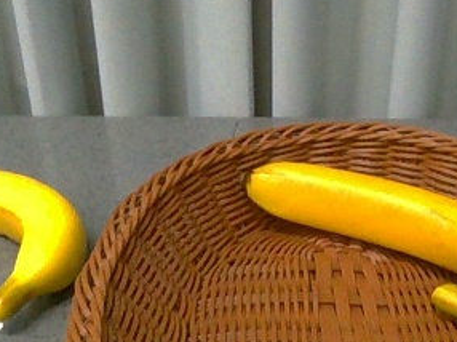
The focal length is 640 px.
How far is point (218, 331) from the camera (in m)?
0.340
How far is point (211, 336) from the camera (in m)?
0.336
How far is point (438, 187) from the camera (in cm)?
42.2
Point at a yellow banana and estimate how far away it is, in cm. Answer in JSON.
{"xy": [429, 226], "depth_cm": 36.8}
